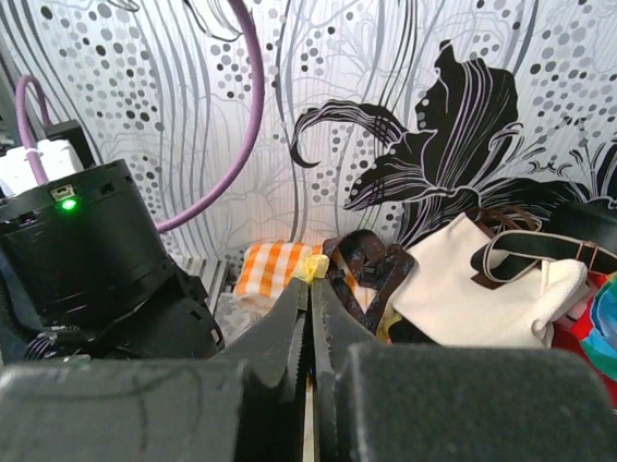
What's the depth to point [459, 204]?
I'd say 77.0 cm.

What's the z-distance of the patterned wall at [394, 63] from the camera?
It's roughly 59.8 cm from the lens.

